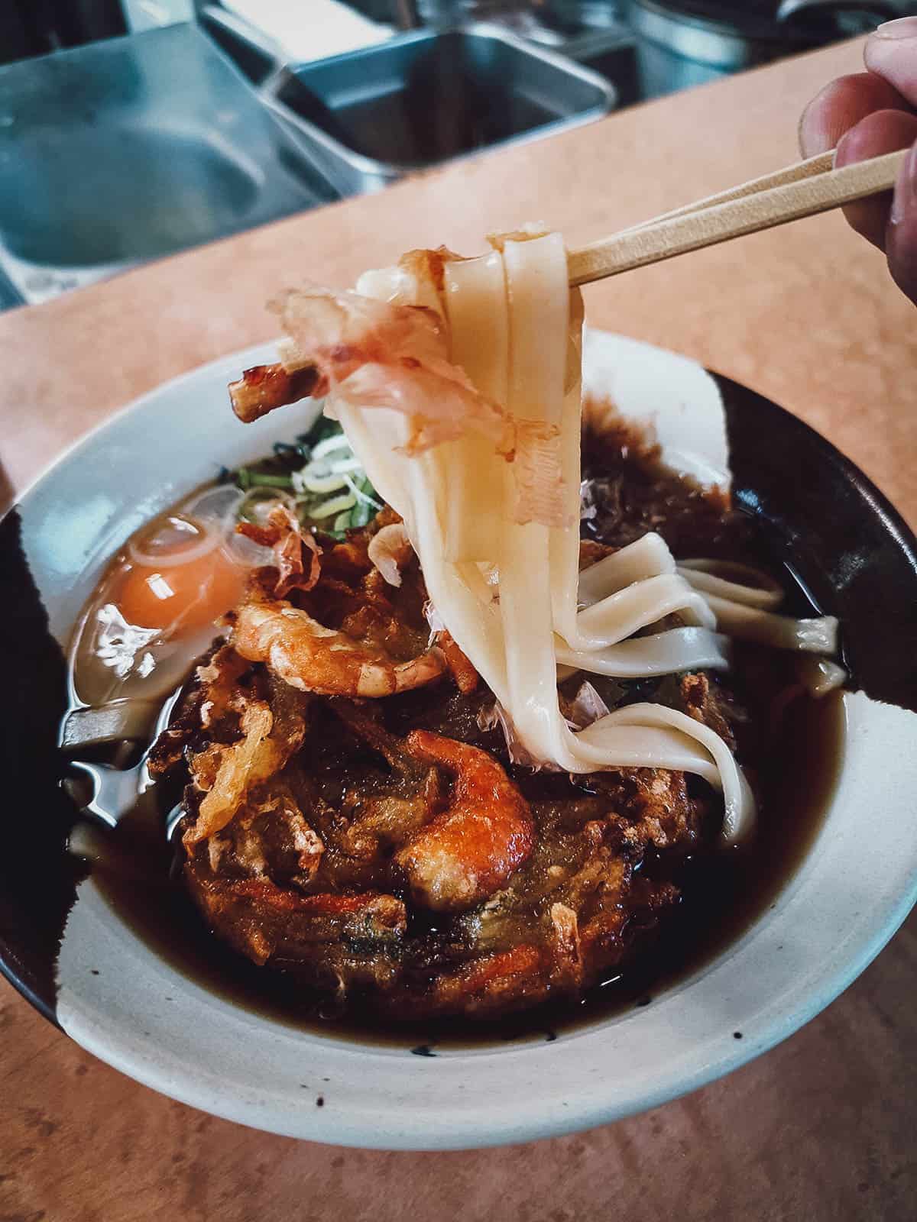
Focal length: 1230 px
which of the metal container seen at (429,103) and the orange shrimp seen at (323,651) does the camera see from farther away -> the metal container
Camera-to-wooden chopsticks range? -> 21.8cm
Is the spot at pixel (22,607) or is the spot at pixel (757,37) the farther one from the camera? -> the spot at pixel (757,37)
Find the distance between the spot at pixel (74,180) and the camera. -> 61.1cm
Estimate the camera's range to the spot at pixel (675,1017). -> 21.4cm
